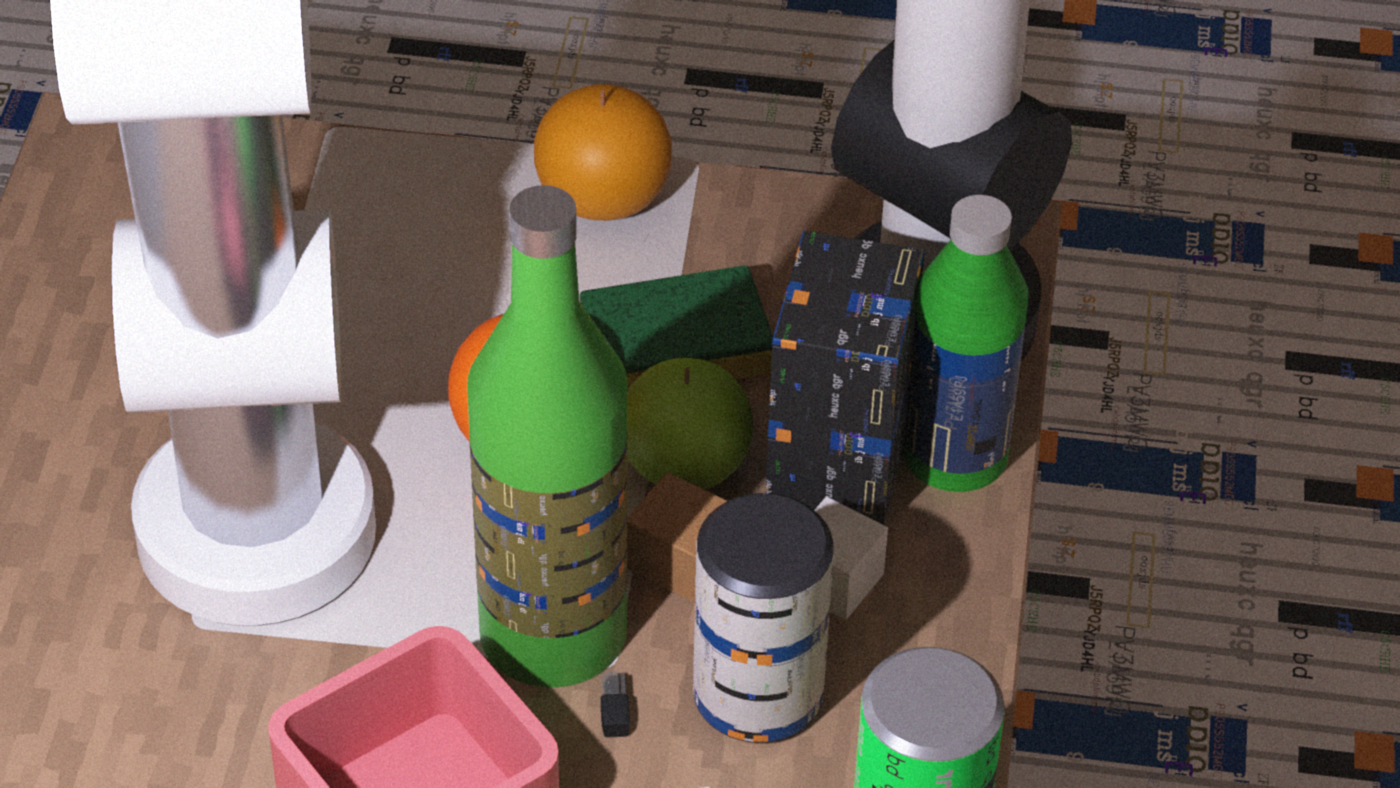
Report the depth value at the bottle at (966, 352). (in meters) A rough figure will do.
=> 1.7
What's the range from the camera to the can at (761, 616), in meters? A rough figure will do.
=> 1.6
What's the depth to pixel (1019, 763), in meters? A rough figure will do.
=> 2.6
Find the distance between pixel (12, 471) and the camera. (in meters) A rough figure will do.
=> 1.8
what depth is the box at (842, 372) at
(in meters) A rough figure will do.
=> 1.7
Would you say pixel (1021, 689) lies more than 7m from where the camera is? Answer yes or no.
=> no
